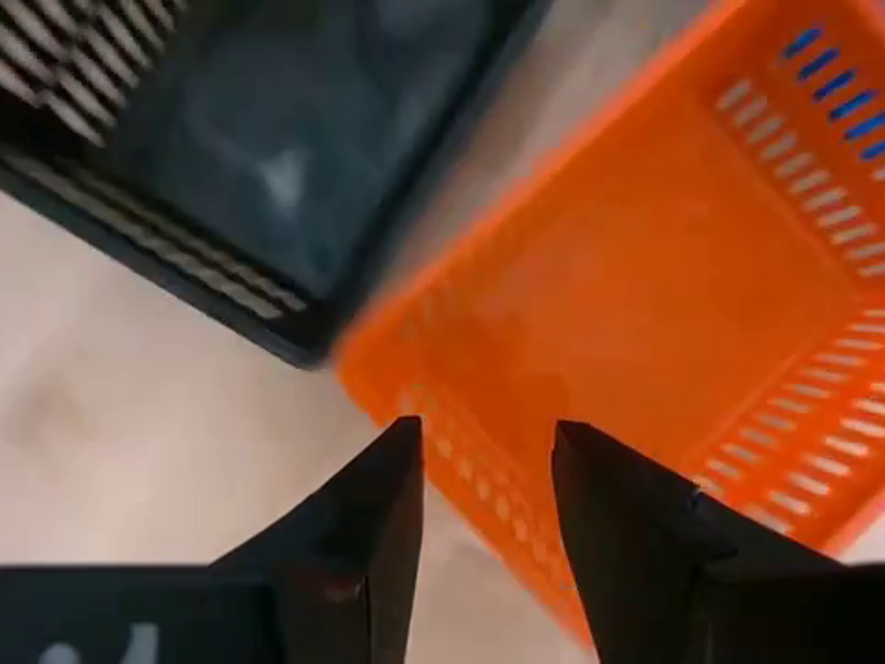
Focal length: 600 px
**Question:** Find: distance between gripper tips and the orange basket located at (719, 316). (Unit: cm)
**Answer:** 11.6

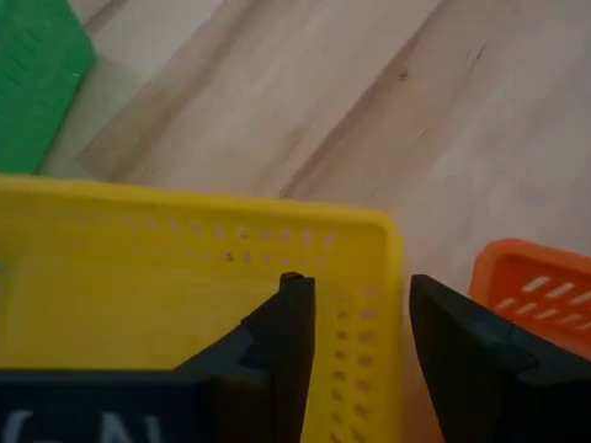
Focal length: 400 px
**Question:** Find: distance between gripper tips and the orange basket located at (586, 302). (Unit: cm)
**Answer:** 8.5

